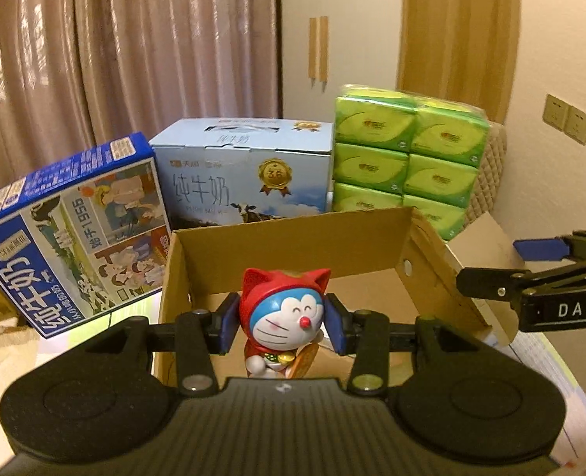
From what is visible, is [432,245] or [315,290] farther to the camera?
[432,245]

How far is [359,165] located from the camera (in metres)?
0.48

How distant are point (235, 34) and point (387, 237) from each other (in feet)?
3.60

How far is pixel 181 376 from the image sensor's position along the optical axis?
6.2 centimetres

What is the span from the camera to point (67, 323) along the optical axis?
12.97 inches

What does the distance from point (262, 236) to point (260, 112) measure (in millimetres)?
1087

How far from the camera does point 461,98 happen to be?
0.59 metres

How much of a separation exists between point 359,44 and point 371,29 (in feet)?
0.21

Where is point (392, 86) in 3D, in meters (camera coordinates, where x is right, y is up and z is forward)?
(0.221, 0.327, 0.545)

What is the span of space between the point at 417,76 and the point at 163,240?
59.1 cm

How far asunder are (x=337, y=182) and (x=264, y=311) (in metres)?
0.42

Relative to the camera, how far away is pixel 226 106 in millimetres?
1142

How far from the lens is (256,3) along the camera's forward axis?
0.93 meters

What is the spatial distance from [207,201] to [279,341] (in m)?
0.33

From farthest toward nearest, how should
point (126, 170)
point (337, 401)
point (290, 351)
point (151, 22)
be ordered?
point (151, 22), point (126, 170), point (290, 351), point (337, 401)

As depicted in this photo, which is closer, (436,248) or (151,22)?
(436,248)

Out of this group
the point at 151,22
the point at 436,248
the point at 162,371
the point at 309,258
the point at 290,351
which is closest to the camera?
the point at 290,351

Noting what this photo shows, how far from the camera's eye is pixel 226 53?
995mm

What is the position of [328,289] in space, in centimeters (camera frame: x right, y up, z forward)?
(5.3, -7.7, 42.9)

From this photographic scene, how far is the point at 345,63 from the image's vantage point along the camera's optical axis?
67.8 centimetres

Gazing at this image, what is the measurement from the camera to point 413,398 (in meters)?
0.05

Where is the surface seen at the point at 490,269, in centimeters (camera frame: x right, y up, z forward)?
(11.6, -1.9, 14.1)

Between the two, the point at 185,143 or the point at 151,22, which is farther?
the point at 151,22
